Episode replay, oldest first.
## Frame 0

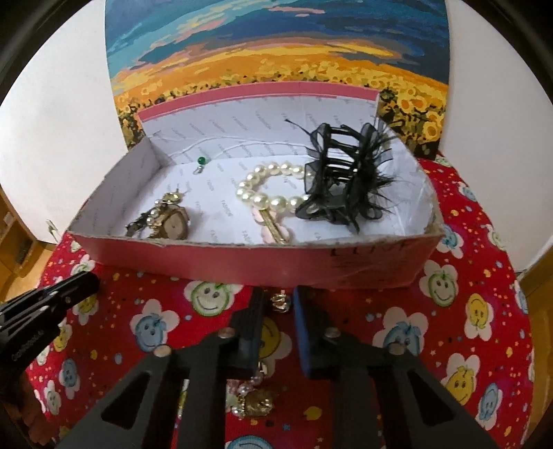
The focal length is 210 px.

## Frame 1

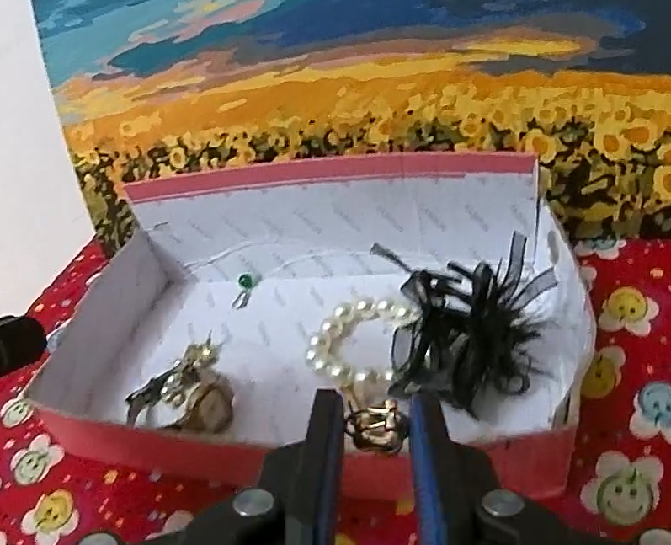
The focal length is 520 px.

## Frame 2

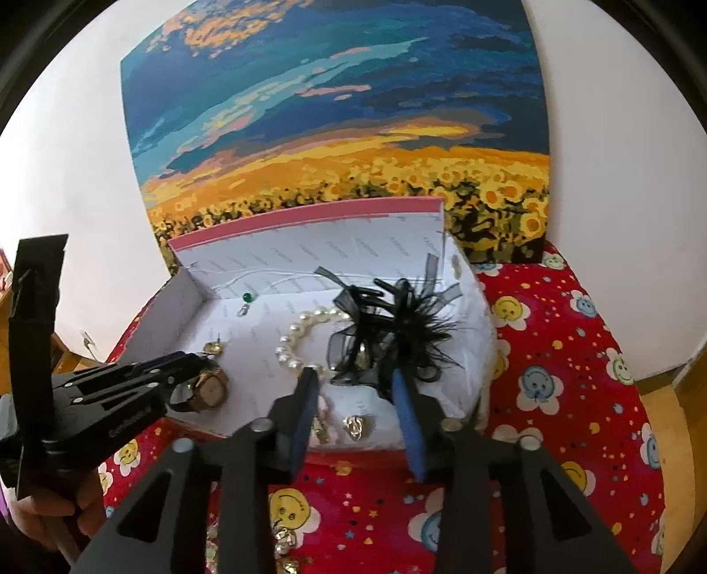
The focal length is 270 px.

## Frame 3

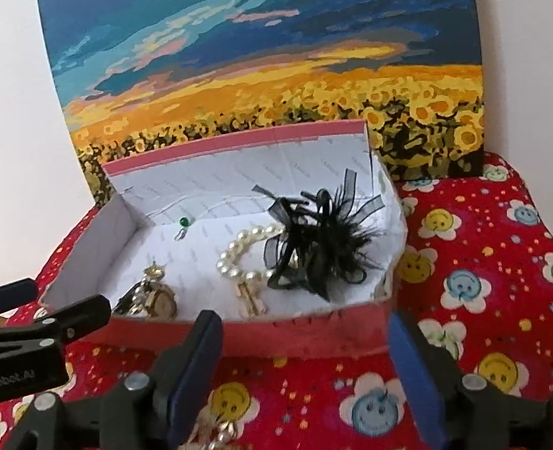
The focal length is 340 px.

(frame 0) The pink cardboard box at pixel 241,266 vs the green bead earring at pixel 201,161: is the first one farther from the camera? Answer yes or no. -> No.
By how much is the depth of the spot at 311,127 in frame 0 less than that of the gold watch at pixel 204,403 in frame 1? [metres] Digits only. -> 0.055
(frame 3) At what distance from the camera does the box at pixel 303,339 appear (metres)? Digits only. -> 0.185
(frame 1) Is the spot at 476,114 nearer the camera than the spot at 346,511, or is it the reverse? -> spot at 346,511
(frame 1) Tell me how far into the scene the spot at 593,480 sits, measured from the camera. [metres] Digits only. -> 0.198
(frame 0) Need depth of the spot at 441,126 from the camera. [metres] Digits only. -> 0.196
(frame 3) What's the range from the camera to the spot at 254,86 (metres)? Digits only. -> 0.319
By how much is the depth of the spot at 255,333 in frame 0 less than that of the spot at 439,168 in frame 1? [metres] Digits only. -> 0.208
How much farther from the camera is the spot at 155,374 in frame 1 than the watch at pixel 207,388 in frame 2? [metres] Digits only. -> 0.145
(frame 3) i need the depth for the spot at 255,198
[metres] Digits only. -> 0.337
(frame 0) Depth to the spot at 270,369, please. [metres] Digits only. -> 0.102
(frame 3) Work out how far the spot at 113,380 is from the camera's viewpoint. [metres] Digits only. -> 0.218
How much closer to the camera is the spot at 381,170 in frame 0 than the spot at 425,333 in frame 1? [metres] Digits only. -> 0.048
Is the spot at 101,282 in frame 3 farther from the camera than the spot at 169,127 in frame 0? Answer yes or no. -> Yes.
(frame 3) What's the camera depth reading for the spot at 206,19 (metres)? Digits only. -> 0.290
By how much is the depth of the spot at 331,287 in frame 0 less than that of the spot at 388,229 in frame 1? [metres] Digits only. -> 0.202
